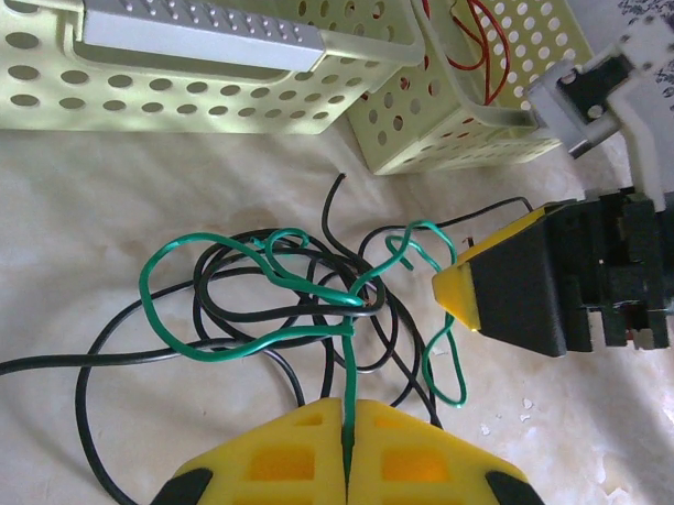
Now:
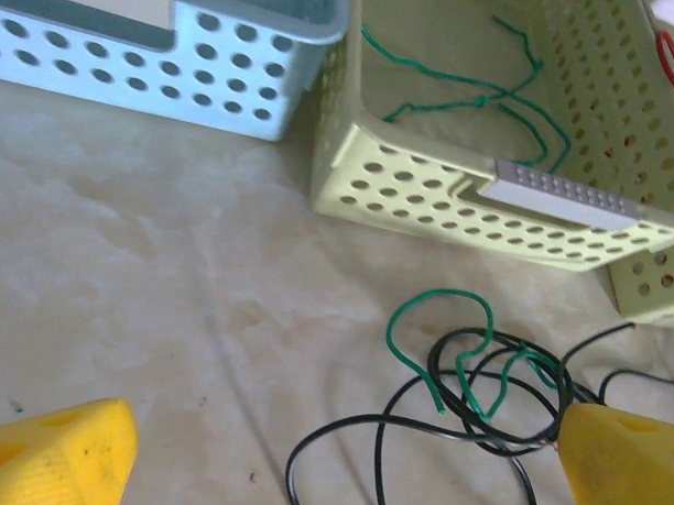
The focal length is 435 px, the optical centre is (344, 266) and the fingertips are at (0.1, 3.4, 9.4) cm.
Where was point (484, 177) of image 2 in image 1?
[70, 11]
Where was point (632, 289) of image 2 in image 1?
[373, 141]
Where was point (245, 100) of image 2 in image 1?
out of view
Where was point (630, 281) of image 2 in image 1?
[370, 132]
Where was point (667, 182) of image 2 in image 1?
[372, 5]
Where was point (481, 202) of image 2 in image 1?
[121, 61]
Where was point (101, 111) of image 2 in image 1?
out of view
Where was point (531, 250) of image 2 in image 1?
[247, 119]
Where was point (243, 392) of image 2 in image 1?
out of view
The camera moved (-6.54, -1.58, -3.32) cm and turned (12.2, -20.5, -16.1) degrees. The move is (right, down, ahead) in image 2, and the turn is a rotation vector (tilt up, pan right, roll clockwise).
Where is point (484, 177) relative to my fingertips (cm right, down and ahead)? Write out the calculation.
Match in image 1: (70, 11)
Lens distortion: small
Without the rotation = (70, 11) rotated by (-12.2, 20.5, 16.1) degrees = (319, 111)
Disparity in x = 319 - 484 = -165 px
Pixels from centre = 319 - 344 = -25 px
Depth = (focal length · move right - pixels from centre · move ahead) / disparity = (435 · (-6.54) - (-25) · (-3.32)) / (-165) = (-2844.9 - 83) / (-165) = -2927.9 / (-165) = 17.7 cm
Right of the camera = (x - centre x) · depth / focal length = (484 - 344) · 17.7 / 435 = 5.7 cm
Down from the camera = (y - centre y) · depth / focal length = (177 - 266) · 17.7 / 435 = -3.6 cm
Offset = (right, down, depth) - fingertips = (5.7, -3.6, 17.7) - (0.1, 3.4, 9.4) = (5.6, -7.0, 8.3) cm
Between the fingers? no
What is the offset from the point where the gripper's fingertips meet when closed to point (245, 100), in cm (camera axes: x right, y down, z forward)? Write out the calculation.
Match in image 1: out of view, so can't triangulate
Depth ≈ 20.8 cm
Right of the camera = (x - centre x) · depth / focal length = (245 - 344) · 20.8 / 435 = -4.7 cm
Down from the camera = (y - centre y) · depth / focal length = (100 - 266) · 20.8 / 435 = -7.9 cm
Offset = (right, down, depth) - fingertips = (-4.7, -7.9, 20.8) - (0.1, 3.4, 9.4) = (-4.8, -11.3, 11.4) cm
Between the fingers? no
